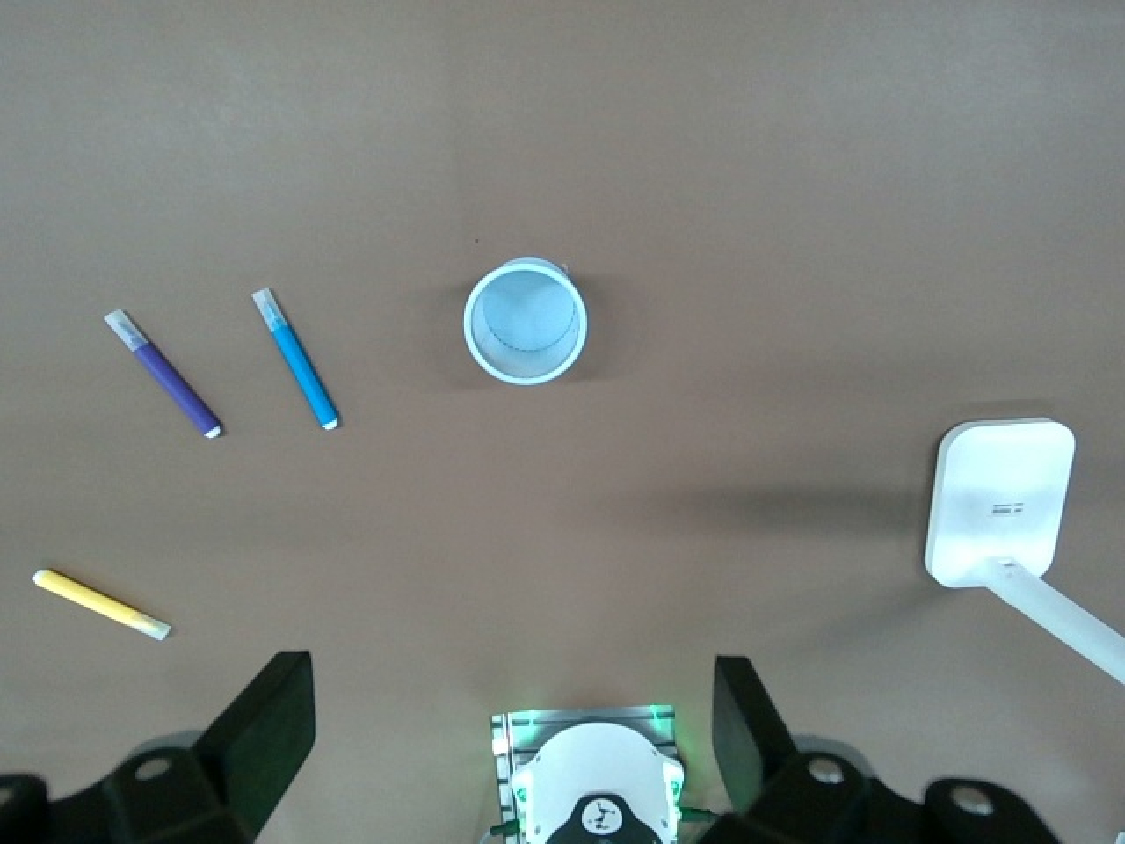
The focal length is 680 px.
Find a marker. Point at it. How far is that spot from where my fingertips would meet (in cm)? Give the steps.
Where the fingertips would meet: pixel (521, 672), depth ~ 16.4 cm
Marker: pixel (146, 352), depth ~ 59.1 cm
Ahead = object depth - fingertip depth = 59.1 - 16.4 = 42.7 cm
Right of the fingertips ~ -35.7 cm
Down from the fingertips ~ -12.3 cm
Total distance = sqrt(ahead**2 + right**2 + down**2) = sqrt(42.7**2 + (-35.7)**2 + (-12.3)**2) = 57.0 cm
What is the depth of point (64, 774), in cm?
74.7
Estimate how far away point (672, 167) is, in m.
0.556
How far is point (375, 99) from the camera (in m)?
0.537
